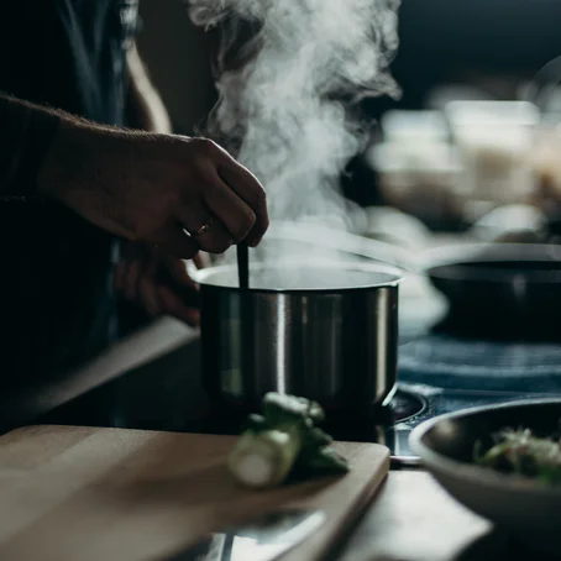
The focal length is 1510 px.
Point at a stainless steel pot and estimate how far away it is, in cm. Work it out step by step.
Position in the image: (302, 335)
Edge pixels: (203, 333), (396, 335)
Size in pixels = sqrt((396 - 203)**2 + (335 - 333)**2) = 193 px
True size ~ 15.4 cm
Distance from the camera = focal length * true size / size in pixels = 1510 * 15.4 / 193 = 120.5 cm
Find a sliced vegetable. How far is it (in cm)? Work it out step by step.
Position in the image: (283, 444)
Edge pixels: (229, 461), (325, 433)
Size in pixels = sqrt((325 - 229)**2 + (461 - 433)**2) = 100 px
True size ~ 7.1 cm
Distance from the camera = focal length * true size / size in pixels = 1510 * 7.1 / 100 = 107.2 cm
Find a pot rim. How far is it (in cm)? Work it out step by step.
Position in the image: (321, 265)
Edge pixels: (193, 277), (403, 277)
Size in pixels = 403 - 193 = 210 px
True size ~ 18.0 cm
Distance from the camera = focal length * true size / size in pixels = 1510 * 18.0 / 210 = 129.4 cm
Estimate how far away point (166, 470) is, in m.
1.107
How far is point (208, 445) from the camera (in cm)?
115.6
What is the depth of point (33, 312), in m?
1.515
